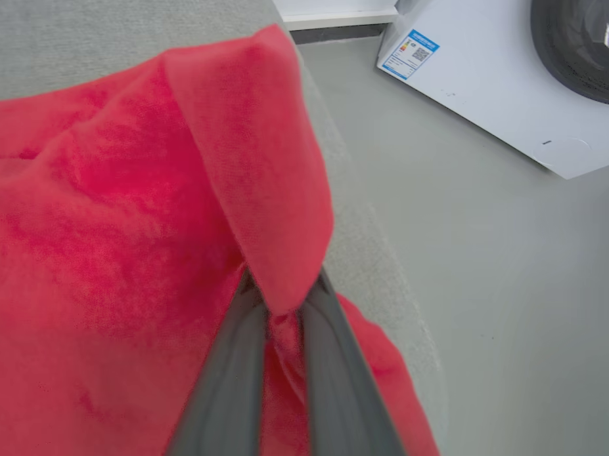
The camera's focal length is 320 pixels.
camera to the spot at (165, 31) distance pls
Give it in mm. The camera is 191 mm from the spot at (165, 31).
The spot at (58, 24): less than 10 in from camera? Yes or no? Yes.
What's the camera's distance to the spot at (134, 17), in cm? It's roughly 18.6 cm from the lens.
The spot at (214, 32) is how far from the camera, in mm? 205 mm from the camera.
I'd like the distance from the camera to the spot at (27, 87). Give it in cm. Close to 14.9 cm.
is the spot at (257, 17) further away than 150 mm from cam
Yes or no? Yes.
